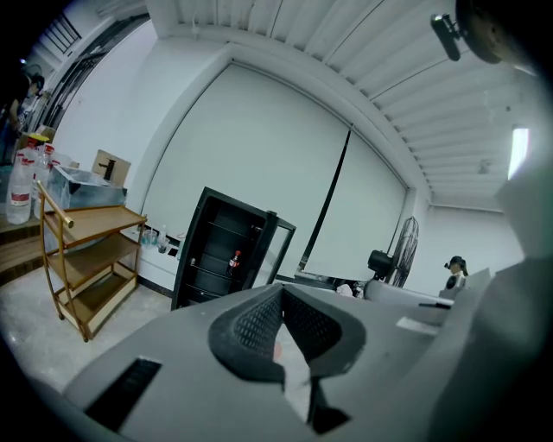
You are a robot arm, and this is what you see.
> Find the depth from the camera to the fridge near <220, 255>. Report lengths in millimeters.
About 904 mm from the camera.
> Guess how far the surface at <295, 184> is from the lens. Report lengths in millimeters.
1299 mm.
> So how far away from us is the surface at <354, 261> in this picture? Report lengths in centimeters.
Depth: 164.0 cm.
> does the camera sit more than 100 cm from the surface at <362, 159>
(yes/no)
Yes
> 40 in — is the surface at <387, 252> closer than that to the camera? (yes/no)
No
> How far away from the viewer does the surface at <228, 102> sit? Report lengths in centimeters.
Approximately 102.4 cm.
